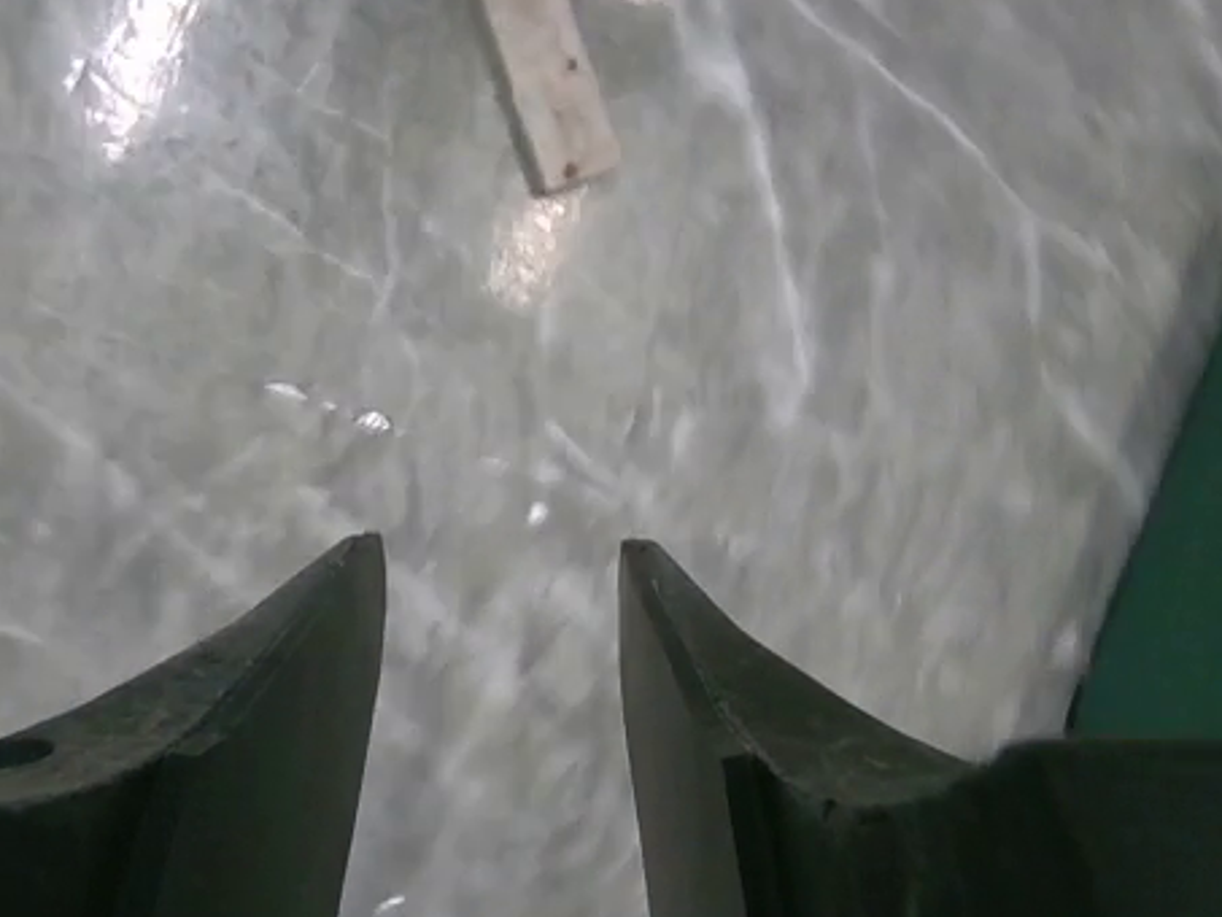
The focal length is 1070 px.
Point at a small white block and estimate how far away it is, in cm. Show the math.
Pixel: (562, 128)
Edge pixels: (506, 81), (586, 57)
Size in pixels = √((586 - 506)² + (81 - 57)²) = 84 px
Physical size ≈ 2.0 cm
Depth = focal length · physical size / size in pixels = 1070 · 2.0 / 84 = 25.5 cm
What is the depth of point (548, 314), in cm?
26.9
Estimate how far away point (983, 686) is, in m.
0.299
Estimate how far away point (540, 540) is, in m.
0.274
